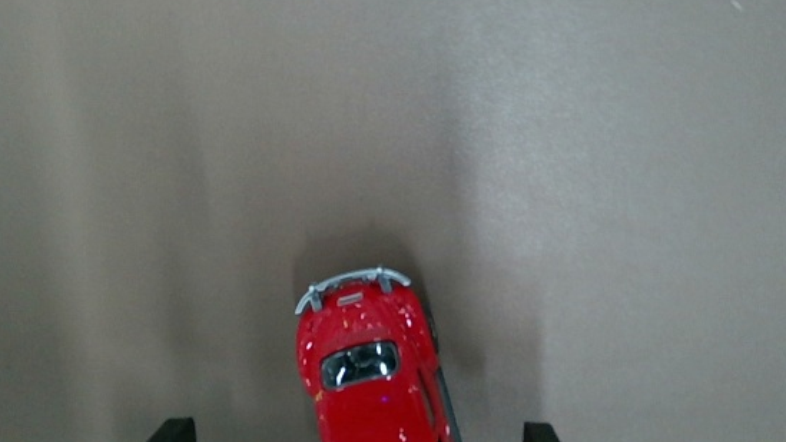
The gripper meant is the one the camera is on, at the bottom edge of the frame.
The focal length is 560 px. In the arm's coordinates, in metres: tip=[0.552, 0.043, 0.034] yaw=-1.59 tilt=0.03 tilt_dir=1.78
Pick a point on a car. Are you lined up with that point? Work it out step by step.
Car: at (367, 351)
Spot straight below the gripper: (365, 436)
Offset right in the picture ≈ 0.002 m
Offset up in the picture ≈ 0.026 m
Picture right, in the arm's axes = (cos(yaw), sin(yaw)) = (cos(-1.59), sin(-1.59)) = (-0.019, -1.000)
Picture up, in the arm's axes = (-sin(yaw), cos(yaw)) = (1.000, -0.019)
Move = offset right × picture right + offset up × picture up = 0.002 × (-0.019, -1.000) + 0.026 × (1.000, -0.019) = (0.026, -0.002) m
Target = tip + move = (0.552, 0.043) + (0.026, -0.002) = (0.578, 0.041) m
Length of the move = √(0.026² + (-0.002)²) = 0.026 m
Lined up (within 0.02 m)? 0.026 ≥ 0.02, so no
